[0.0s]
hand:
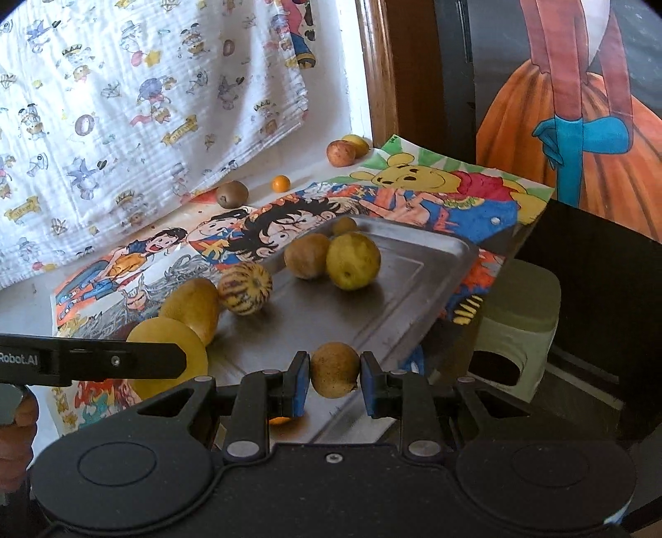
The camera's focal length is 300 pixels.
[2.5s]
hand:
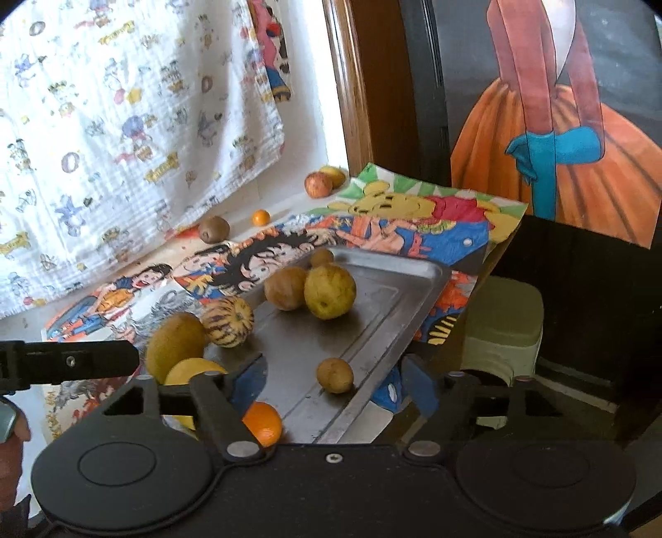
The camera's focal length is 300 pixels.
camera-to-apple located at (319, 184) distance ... 65.1 cm
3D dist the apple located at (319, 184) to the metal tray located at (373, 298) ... 40.8 cm
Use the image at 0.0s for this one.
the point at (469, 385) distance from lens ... 8.6 cm
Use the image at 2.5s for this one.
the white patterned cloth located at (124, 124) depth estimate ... 36.9 cm
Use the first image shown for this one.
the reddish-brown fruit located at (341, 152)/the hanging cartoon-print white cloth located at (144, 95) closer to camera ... the hanging cartoon-print white cloth
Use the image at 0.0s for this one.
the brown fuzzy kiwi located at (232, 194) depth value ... 49.8 cm
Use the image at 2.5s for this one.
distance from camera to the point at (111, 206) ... 40.3 cm
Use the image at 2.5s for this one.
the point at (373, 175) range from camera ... 67.0 cm
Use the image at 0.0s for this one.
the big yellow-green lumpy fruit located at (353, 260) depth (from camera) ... 26.6 cm
